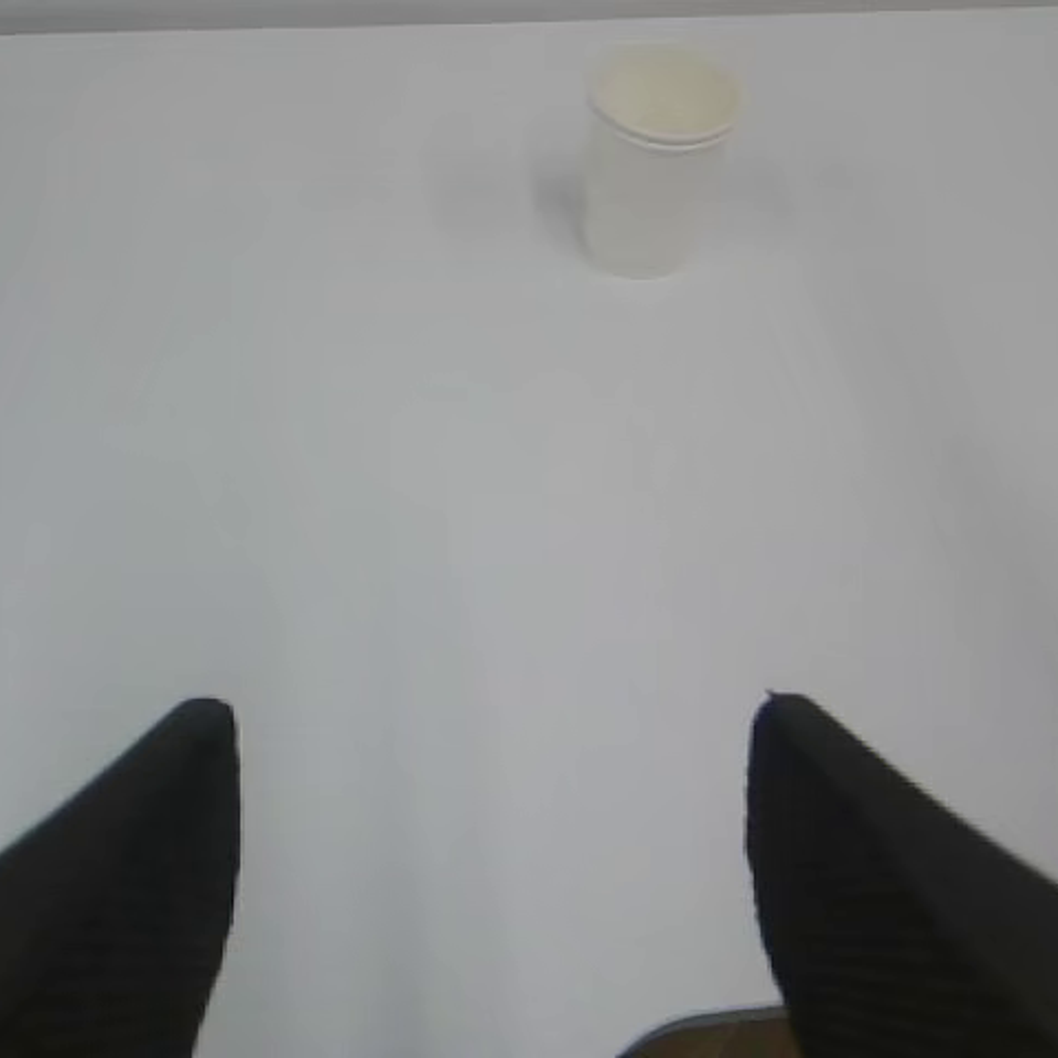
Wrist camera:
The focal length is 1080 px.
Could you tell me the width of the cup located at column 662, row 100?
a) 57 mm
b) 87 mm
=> a
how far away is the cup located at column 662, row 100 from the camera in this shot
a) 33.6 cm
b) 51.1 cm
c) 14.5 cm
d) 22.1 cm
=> b
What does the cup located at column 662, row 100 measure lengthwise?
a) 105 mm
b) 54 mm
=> a
